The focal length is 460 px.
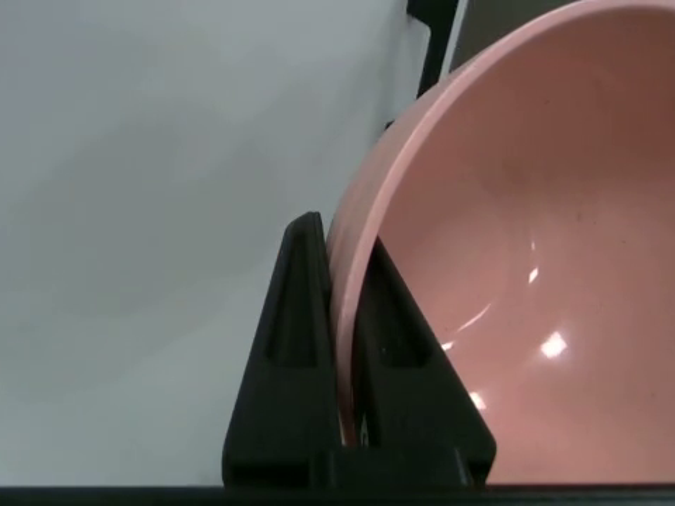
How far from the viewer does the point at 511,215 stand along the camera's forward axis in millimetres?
178

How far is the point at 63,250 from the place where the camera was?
0.230 metres

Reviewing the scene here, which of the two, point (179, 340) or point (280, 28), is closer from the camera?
point (280, 28)

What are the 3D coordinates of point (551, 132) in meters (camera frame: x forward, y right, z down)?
(0.158, 0.069, -0.039)

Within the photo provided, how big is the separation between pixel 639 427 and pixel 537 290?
56mm

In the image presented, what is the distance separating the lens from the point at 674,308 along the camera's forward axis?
0.564 ft

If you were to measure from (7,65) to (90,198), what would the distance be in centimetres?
7.0

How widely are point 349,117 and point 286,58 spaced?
64 mm

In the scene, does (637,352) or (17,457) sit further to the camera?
(17,457)

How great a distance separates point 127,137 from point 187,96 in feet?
0.116

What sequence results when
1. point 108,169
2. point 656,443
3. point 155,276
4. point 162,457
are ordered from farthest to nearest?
1. point 162,457
2. point 155,276
3. point 108,169
4. point 656,443

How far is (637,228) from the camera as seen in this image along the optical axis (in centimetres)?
17.4

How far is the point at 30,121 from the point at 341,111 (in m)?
0.168

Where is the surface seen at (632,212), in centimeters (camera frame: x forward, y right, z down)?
(17.3, 10.4, -1.4)

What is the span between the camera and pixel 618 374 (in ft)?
0.573

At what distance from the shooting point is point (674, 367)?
169mm

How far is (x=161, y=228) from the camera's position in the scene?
0.258 meters

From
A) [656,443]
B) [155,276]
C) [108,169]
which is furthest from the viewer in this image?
[155,276]

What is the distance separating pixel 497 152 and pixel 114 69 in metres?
0.160

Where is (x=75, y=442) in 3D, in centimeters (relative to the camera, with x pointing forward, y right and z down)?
(32.9, -19.8, 14.3)

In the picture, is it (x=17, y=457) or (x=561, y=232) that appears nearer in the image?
(x=561, y=232)

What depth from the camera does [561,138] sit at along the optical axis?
16.0 centimetres

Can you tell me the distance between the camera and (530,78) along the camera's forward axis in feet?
0.452
